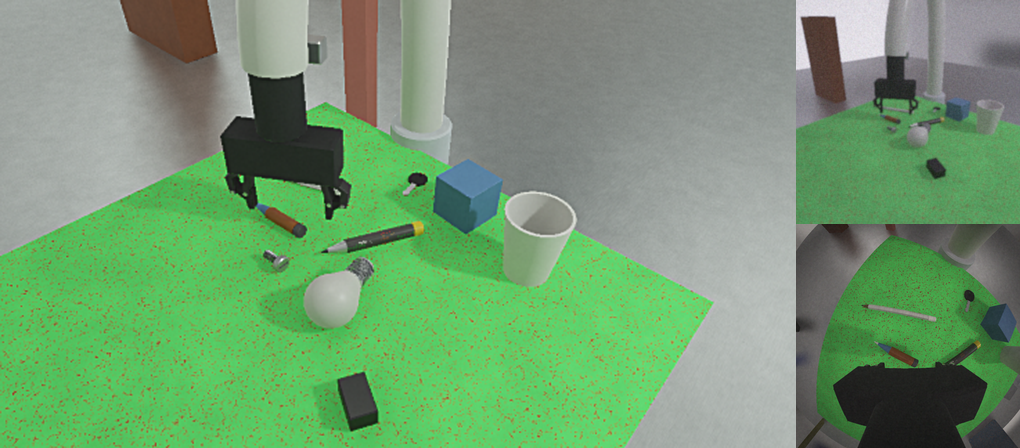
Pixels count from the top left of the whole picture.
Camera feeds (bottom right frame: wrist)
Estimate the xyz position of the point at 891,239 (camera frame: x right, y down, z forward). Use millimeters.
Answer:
(-44, -237, 165)

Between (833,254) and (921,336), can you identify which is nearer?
(921,336)

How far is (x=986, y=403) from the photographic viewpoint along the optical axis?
20.2cm

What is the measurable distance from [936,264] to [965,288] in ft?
0.265

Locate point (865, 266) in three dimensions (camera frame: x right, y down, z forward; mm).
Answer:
(-96, -155, 174)

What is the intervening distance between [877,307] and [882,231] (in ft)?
5.131

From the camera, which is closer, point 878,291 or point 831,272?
point 878,291

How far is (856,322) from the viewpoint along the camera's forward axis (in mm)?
186

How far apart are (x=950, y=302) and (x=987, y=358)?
165 mm

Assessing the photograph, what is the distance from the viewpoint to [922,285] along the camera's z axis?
17.6 centimetres

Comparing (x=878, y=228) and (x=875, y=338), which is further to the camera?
(x=878, y=228)

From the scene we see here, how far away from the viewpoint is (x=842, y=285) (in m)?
0.898

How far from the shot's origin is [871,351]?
0.191 m

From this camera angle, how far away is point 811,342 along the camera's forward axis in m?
0.975

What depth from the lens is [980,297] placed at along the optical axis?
175 mm

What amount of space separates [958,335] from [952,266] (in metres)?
0.156

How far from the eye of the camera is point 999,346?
184 mm
